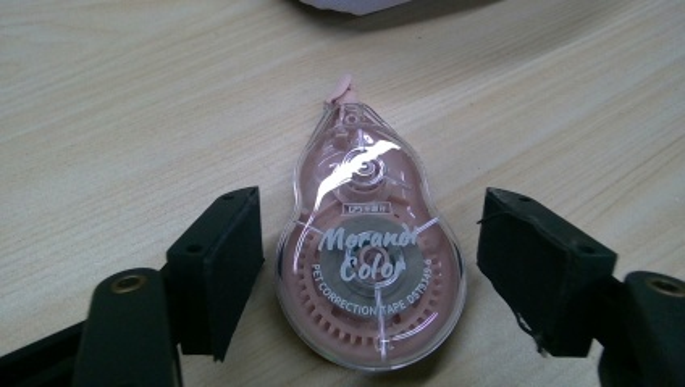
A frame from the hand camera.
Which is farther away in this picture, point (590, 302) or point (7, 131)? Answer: point (7, 131)
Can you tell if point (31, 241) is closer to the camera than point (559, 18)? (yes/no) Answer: yes
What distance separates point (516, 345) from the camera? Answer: 10.1 centimeters
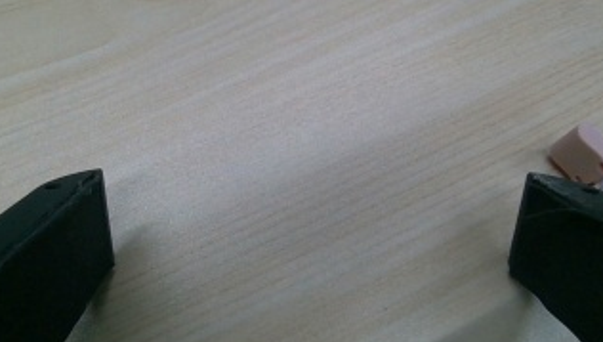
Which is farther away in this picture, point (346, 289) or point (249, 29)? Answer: point (249, 29)
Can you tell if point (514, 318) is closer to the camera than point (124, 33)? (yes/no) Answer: yes
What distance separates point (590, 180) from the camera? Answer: 10.7 centimeters
